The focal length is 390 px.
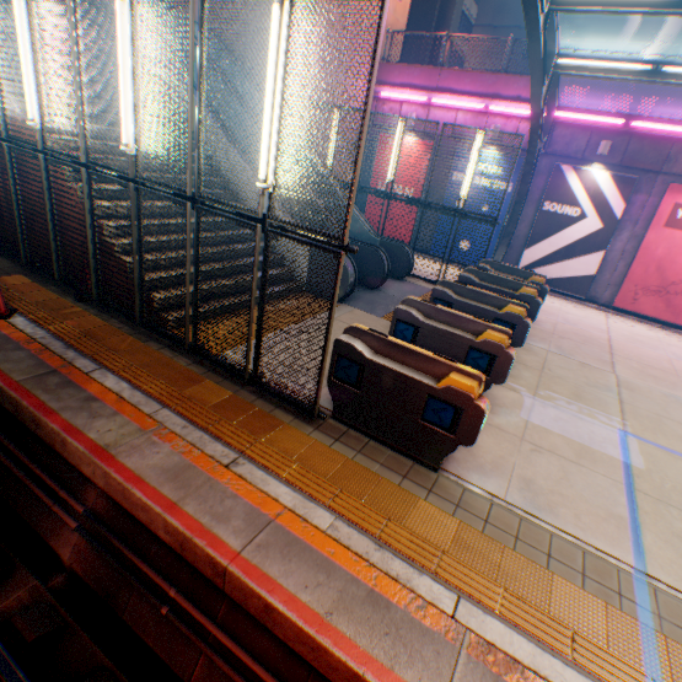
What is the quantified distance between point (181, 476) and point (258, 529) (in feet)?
3.60

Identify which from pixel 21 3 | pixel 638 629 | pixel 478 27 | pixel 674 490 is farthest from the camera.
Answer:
pixel 478 27

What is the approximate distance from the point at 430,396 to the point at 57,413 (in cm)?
457

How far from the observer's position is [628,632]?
3564 mm

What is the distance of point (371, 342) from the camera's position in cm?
526

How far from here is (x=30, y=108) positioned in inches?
268

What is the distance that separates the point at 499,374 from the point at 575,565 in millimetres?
2817

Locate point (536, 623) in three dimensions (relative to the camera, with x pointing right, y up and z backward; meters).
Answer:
(1.76, -2.53, -3.50)

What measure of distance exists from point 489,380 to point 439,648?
3.99 metres

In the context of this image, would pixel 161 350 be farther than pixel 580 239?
No

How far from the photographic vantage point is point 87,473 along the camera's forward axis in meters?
4.66

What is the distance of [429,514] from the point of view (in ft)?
14.6

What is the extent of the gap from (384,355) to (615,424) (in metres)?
4.81

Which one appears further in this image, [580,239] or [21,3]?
[580,239]

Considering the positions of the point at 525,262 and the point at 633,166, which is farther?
the point at 525,262

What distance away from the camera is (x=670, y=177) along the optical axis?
12.1 m

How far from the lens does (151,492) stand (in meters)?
4.19

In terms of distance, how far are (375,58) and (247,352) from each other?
3.96 metres

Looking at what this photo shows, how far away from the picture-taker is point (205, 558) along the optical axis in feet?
12.4

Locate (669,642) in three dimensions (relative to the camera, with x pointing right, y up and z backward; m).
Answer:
(3.02, -2.76, -3.54)

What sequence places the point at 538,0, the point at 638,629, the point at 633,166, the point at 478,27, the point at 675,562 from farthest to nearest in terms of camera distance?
1. the point at 478,27
2. the point at 633,166
3. the point at 538,0
4. the point at 675,562
5. the point at 638,629

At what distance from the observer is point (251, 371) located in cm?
654

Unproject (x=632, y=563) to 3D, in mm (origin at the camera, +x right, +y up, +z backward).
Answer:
(3208, -2439, -4225)
